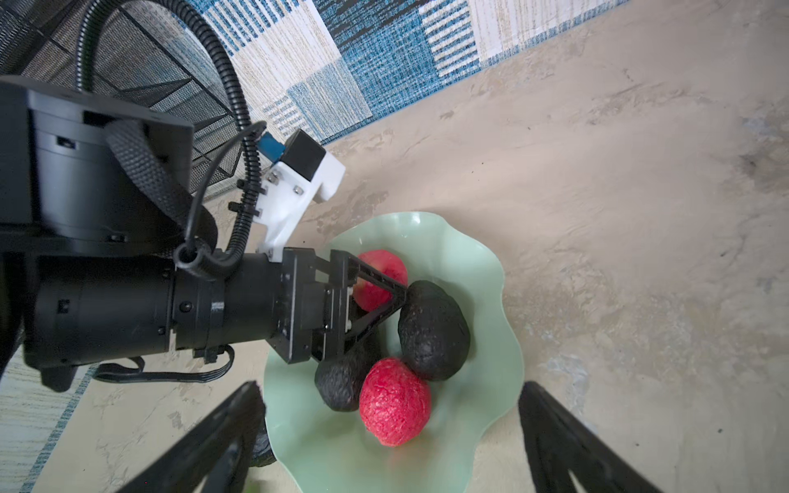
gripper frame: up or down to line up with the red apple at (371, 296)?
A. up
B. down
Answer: B. down
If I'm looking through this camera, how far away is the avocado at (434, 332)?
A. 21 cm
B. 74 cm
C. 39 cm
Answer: A. 21 cm
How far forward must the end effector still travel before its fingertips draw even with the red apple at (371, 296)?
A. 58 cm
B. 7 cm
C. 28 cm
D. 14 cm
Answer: D. 14 cm
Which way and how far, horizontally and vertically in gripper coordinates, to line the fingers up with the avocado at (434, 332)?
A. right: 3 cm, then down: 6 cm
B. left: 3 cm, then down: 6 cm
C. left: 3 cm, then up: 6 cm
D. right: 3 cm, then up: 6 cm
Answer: A. right: 3 cm, then down: 6 cm
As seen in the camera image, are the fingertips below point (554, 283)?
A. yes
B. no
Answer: A. yes
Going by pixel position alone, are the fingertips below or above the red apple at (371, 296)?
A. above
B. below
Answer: B. below
